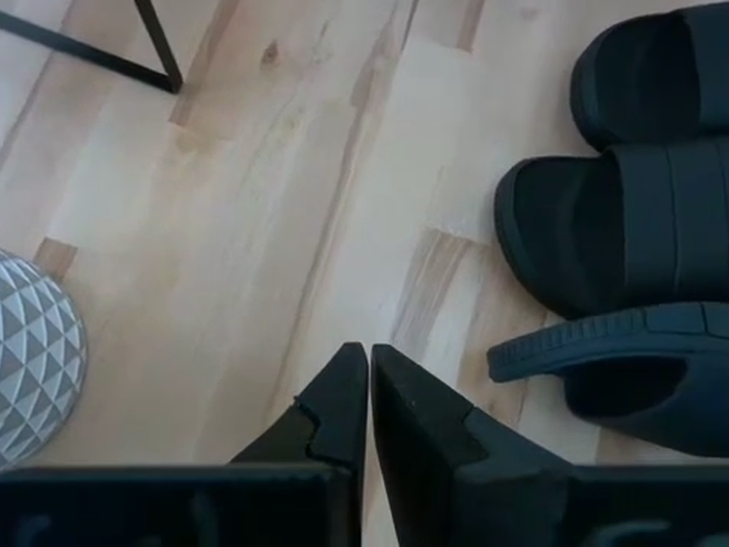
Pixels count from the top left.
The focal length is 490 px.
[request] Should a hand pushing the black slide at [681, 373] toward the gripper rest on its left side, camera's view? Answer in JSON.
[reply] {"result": "no"}
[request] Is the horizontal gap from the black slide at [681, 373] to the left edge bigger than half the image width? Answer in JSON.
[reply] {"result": "yes"}
